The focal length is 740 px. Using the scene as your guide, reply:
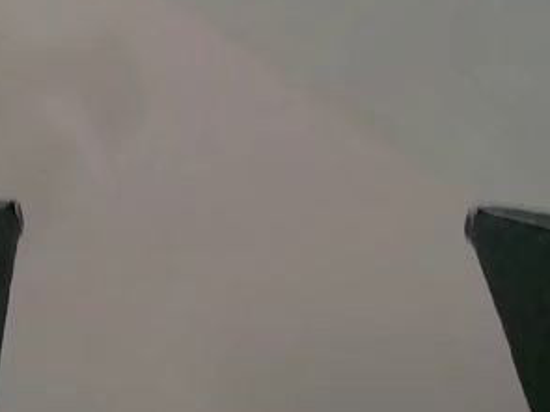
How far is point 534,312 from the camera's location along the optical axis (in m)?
0.092

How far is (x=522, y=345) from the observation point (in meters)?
0.094

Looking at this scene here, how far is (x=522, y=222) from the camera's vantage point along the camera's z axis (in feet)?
0.309

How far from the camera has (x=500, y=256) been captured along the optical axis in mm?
101
